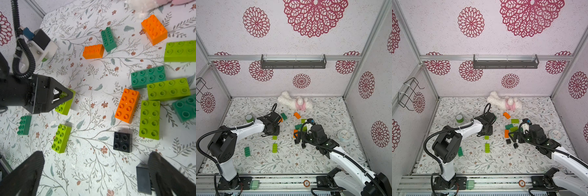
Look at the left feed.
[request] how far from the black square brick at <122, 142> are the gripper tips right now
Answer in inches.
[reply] 5.1
